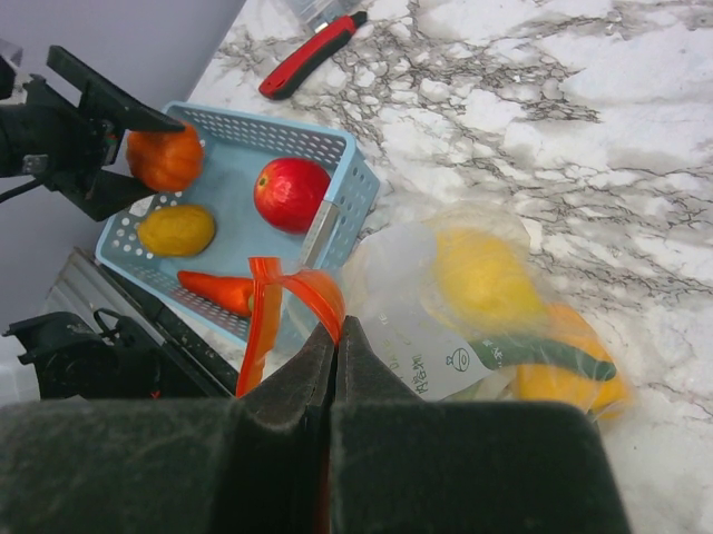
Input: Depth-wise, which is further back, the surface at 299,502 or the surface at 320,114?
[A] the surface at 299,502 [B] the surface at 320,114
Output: B
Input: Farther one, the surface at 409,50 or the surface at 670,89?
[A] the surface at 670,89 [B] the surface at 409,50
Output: B
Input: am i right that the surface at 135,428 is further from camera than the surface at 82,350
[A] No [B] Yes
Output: A
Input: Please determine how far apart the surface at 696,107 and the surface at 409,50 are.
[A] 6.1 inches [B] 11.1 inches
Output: B
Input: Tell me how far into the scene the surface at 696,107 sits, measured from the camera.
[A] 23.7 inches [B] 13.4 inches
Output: B
